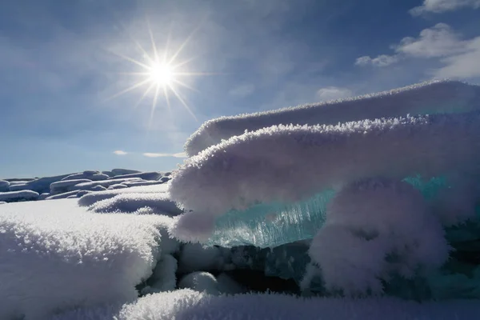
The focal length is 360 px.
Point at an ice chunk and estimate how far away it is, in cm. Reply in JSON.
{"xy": [138, 203], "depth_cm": 233.8}
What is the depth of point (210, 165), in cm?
122.7
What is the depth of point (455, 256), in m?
1.238
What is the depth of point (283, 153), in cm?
122.6
